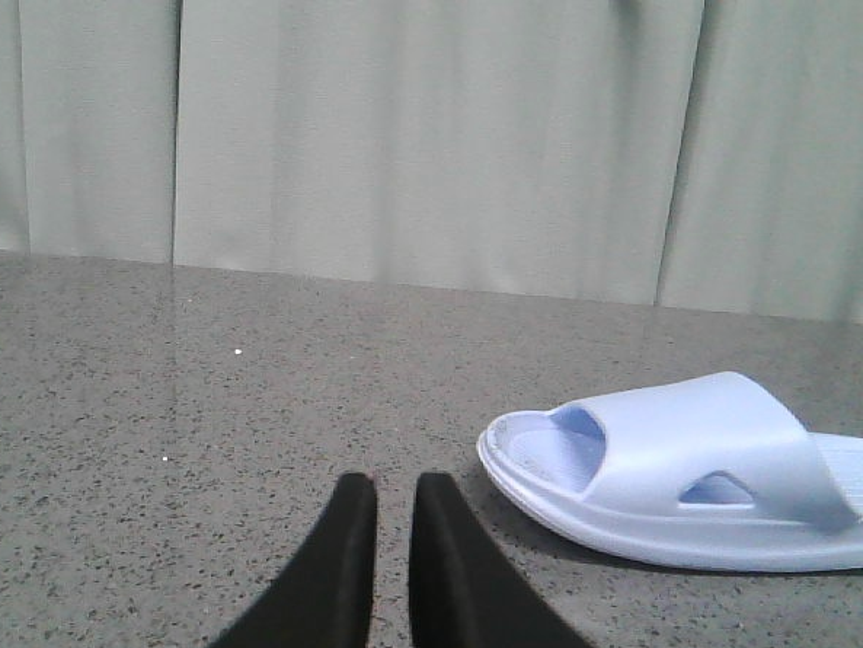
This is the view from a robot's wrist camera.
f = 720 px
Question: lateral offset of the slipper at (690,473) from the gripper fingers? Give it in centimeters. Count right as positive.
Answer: 11.6

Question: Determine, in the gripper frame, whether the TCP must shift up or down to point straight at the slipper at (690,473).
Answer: down

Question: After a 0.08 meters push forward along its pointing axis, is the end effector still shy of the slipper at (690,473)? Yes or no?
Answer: Yes.

